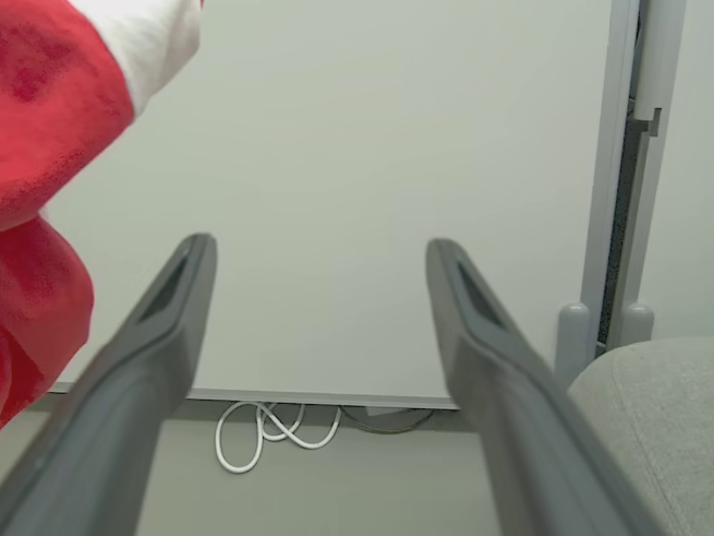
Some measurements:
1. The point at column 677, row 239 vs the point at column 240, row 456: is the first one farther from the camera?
No
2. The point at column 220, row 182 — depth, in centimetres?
71.1 cm.
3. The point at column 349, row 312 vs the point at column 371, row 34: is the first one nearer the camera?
No
